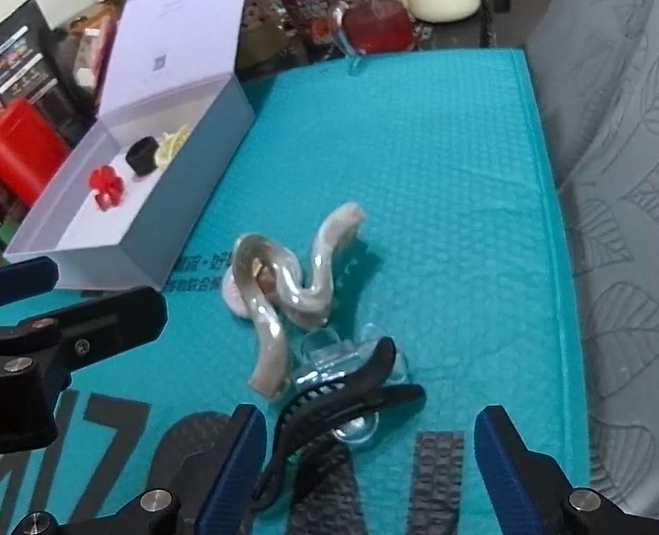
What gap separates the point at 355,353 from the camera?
219 millimetres

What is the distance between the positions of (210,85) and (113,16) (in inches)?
12.36

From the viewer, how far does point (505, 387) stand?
19.9cm

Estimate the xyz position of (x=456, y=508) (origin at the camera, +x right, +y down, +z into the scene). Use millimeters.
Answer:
(57, 110, 173)

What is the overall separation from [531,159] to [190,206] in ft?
0.905

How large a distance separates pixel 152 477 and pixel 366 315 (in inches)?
6.65

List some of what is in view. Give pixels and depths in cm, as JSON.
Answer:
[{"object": "black hair clip", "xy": [334, 416], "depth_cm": 19.9}, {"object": "teal mat", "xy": [416, 182], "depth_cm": 30.7}]

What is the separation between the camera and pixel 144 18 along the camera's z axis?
47.5cm

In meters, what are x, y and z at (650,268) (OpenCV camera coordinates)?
(0.250, -0.004, 0.277)

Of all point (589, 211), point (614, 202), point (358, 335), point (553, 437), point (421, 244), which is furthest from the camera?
point (589, 211)

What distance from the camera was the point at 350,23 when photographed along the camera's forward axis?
40.5cm

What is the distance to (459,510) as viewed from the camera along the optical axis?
17.2 cm

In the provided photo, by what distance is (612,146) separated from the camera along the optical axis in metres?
0.350

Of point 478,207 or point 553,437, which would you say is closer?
point 553,437

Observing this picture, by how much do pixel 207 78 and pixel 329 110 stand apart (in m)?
0.138

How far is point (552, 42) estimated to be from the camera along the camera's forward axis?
25.63 inches

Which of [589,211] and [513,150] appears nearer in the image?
[513,150]

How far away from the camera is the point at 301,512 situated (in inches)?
7.72
